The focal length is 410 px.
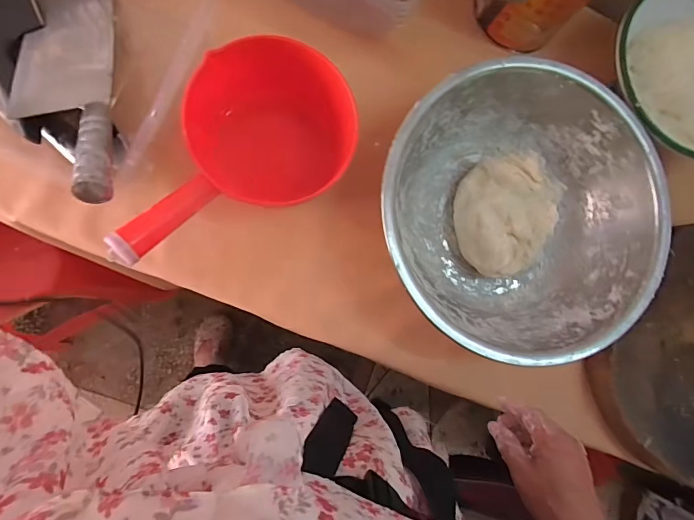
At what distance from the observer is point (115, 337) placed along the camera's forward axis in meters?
1.113

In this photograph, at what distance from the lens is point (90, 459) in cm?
21.0

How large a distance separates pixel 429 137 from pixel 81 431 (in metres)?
0.464

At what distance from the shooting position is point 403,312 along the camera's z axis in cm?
54.2

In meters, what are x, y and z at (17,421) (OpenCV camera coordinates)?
(-0.154, 0.075, 0.190)

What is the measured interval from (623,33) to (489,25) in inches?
6.45

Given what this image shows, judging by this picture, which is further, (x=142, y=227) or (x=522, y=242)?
(x=522, y=242)

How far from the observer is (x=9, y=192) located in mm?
463

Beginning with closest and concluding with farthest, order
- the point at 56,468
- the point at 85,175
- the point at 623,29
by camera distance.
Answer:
1. the point at 56,468
2. the point at 85,175
3. the point at 623,29

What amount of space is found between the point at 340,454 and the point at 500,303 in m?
0.342

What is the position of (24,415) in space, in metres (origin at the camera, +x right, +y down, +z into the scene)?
(-0.152, 0.074, 0.192)

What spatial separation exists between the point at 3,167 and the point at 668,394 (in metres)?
0.867

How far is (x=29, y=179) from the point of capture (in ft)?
1.523

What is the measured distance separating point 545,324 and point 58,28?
663mm

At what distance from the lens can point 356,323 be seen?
520 millimetres

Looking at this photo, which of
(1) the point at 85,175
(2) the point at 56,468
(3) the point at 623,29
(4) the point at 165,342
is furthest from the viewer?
(4) the point at 165,342

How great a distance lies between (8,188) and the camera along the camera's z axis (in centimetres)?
46.2

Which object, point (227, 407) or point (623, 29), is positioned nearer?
point (227, 407)

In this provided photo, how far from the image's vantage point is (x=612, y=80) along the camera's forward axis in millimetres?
533

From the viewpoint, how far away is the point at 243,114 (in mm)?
481

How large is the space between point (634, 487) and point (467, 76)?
4.489 feet

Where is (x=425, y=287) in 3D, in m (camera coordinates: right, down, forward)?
(0.099, 0.035, 0.515)

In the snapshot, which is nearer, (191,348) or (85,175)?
(85,175)
